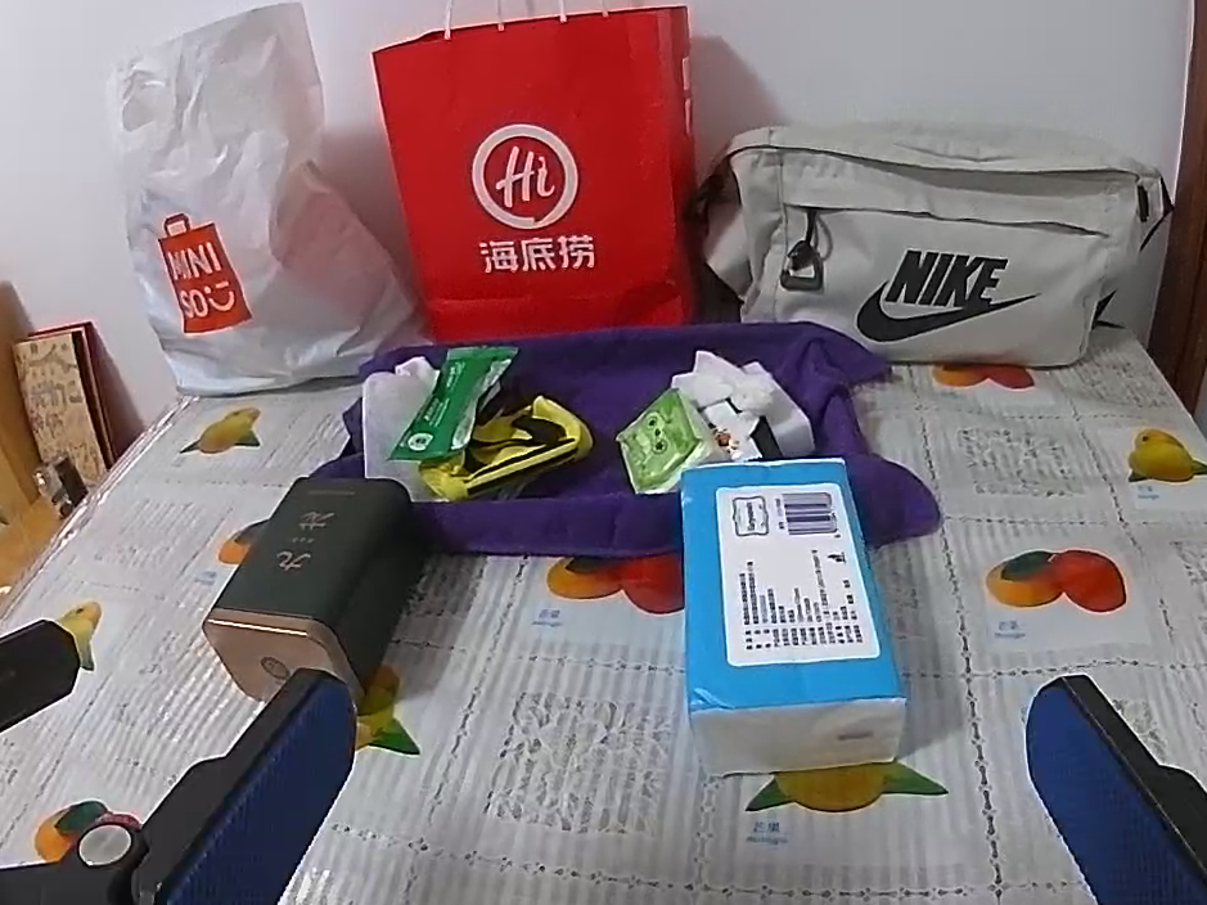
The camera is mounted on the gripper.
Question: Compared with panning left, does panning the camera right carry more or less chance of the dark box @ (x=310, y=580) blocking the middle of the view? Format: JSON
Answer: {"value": "less"}

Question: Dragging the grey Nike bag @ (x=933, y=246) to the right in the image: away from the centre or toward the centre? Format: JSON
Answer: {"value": "away from the centre"}

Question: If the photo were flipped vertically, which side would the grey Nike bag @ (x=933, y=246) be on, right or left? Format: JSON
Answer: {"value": "right"}

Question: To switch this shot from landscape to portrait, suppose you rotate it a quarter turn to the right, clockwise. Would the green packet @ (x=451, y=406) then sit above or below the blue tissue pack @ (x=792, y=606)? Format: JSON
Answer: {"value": "above"}

